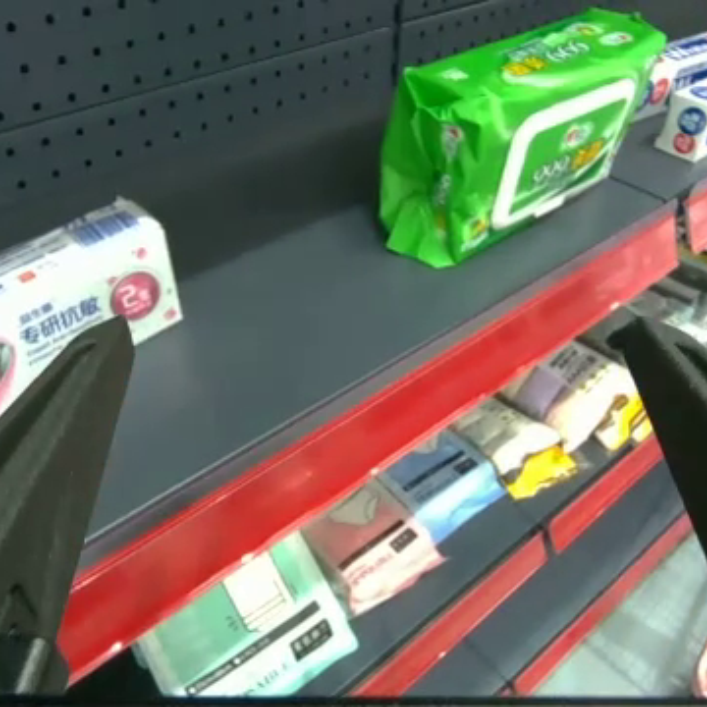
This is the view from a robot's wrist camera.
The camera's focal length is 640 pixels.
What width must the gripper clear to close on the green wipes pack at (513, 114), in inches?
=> approximately 4 in
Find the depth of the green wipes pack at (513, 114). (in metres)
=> approximately 0.34 m
